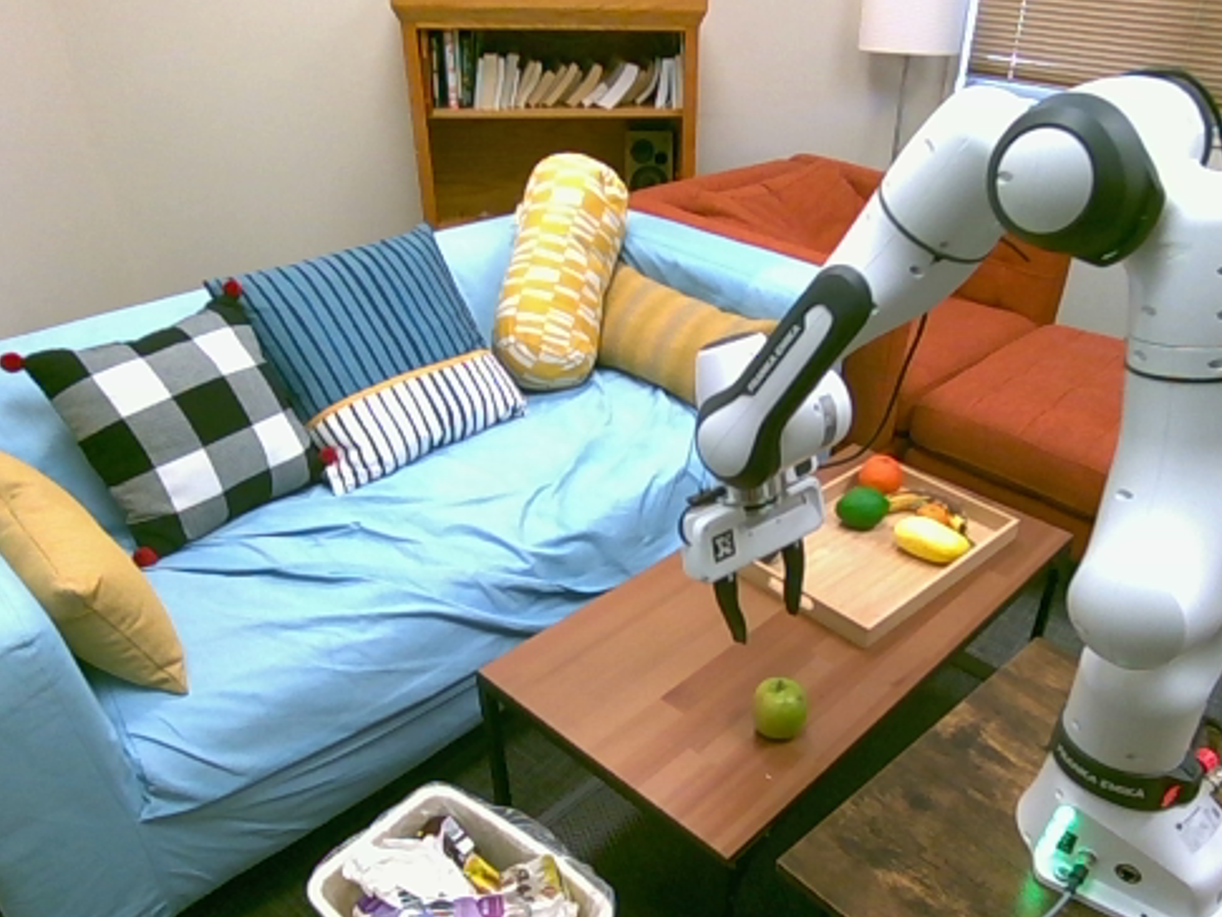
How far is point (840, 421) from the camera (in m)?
1.035
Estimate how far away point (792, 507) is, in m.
1.185
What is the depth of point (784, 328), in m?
0.897
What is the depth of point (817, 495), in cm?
119.7
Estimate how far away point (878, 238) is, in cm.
84.3
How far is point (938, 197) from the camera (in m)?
0.793
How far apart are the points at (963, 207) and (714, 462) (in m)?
0.326
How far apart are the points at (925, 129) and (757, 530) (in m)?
0.485
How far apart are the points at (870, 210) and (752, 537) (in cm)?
41.1
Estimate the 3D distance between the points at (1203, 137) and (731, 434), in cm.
44.6
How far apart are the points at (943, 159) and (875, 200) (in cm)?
7.9
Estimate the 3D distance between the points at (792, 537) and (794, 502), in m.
0.042
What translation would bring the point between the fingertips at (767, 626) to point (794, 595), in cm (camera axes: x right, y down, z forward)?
3.4, -3.7, 0.4
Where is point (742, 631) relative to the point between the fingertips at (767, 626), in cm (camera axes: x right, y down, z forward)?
-3.3, 0.3, -4.1
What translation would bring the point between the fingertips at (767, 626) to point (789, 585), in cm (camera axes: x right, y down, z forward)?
2.8, -4.9, 0.5
